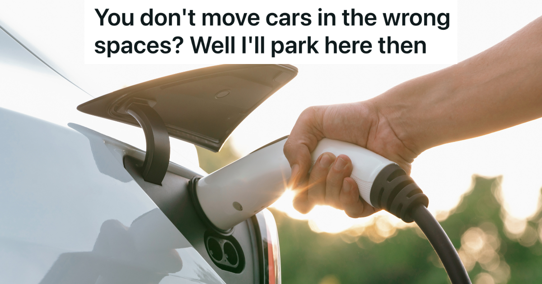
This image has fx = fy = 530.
The depth of the rubber grip on connector is 17 inches.
Of the two, the spot at pixel x=488, y=88 and the spot at pixel x=49, y=127, the farther is the spot at pixel x=488, y=88.
The straight-line distance between the rubber grip on connector at x=396, y=192 and the spot at pixel x=67, y=184 is 10 inches.
Between the spot at pixel x=67, y=184 and the spot at pixel x=446, y=76, the lens is nearest to the spot at pixel x=67, y=184.
The spot at pixel x=49, y=127 and the spot at pixel x=488, y=88 sit about 14 inches from each other.
